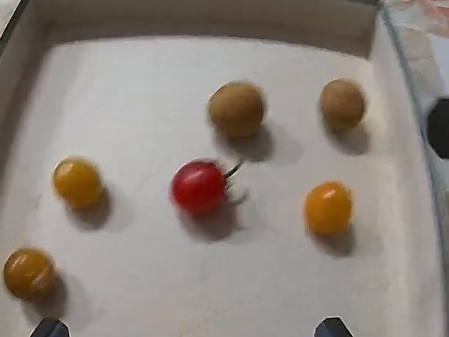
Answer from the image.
Q1. In the wrist camera's frame, what's the left/right, up/down and forward/back translation from the red cherry tomato at (199, 187) to the white tray at (401, 93)?
A. 10.1 centimeters to the right, 5.0 centimeters down and 1.5 centimeters forward
B. 10.1 centimeters to the left, 5.0 centimeters up and 1.5 centimeters forward
C. 10.1 centimeters to the left, 5.0 centimeters down and 1.5 centimeters forward
D. 10.1 centimeters to the right, 5.0 centimeters up and 1.5 centimeters forward
A1. D

Q2. At a 1 centimeter opening, is the red cherry tomato at (199, 187) too wide for the gripper fingers?
A. No
B. Yes
A2. B

